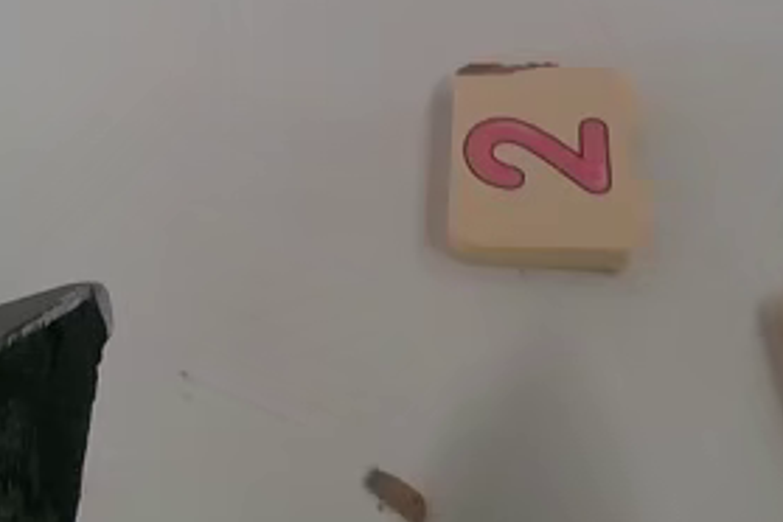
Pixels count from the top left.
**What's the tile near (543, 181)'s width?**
Around 2.6 cm.

